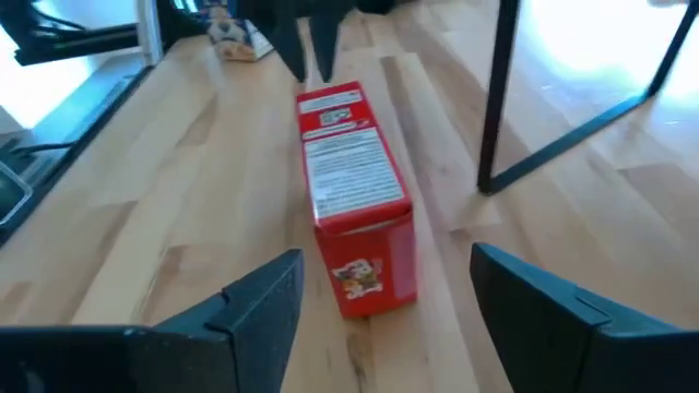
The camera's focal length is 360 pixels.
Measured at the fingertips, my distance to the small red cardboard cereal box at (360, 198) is 3.8 centimeters.
